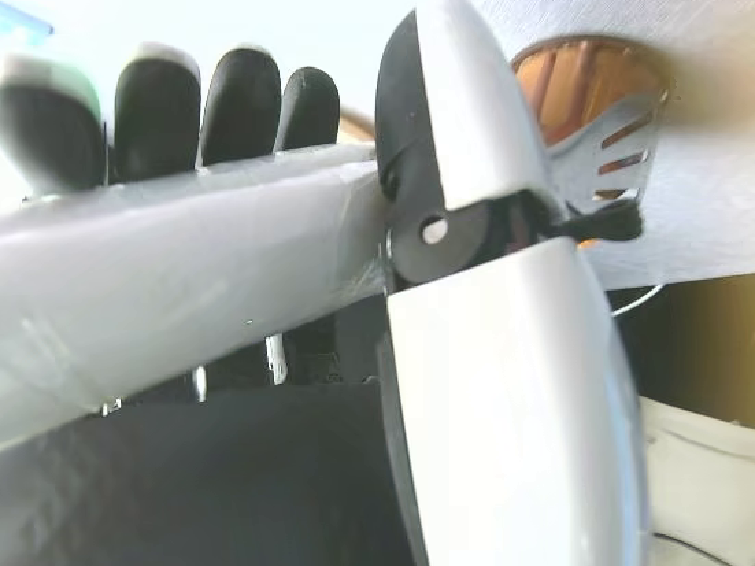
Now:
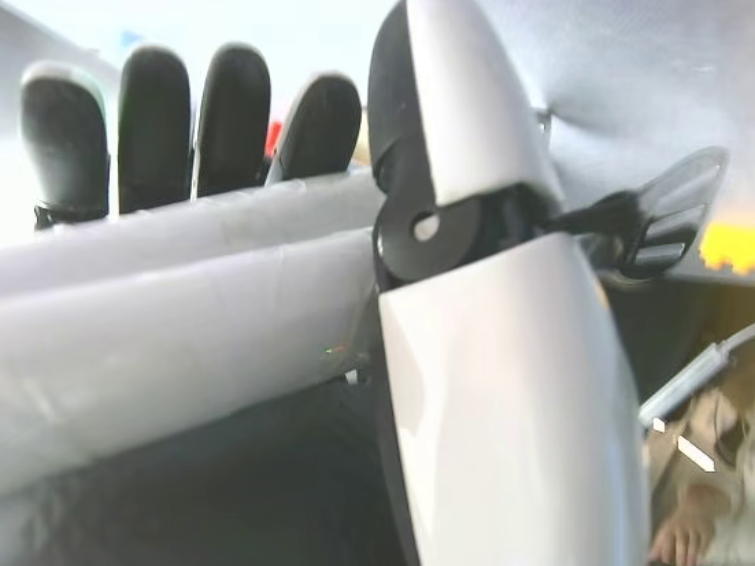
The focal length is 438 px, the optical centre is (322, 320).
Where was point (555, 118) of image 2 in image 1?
hidden
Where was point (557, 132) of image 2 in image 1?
hidden
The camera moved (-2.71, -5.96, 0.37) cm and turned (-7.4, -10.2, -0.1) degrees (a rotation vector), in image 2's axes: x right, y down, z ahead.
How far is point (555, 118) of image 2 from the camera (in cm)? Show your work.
In image 1: hidden, so can't triangulate
Depth by eye ≈ 18.2 cm
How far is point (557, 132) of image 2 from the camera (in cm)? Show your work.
In image 1: hidden, so can't triangulate
Depth by eye ≈ 19.8 cm
